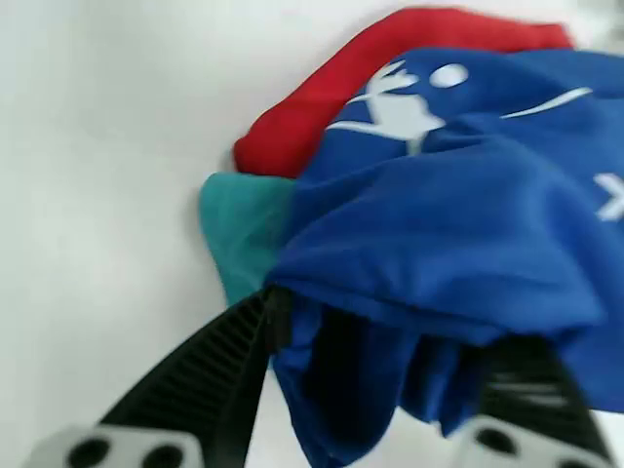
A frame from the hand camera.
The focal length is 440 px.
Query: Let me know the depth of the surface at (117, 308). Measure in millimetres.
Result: It's about 269 mm away.
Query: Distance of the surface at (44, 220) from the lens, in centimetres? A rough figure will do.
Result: Close to 27 cm.
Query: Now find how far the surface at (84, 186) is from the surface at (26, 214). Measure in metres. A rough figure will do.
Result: Just about 0.04 m.
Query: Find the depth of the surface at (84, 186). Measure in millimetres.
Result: The depth is 260 mm.
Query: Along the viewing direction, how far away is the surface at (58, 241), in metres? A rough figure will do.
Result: Its depth is about 0.27 m.
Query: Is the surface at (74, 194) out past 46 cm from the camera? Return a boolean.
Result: false
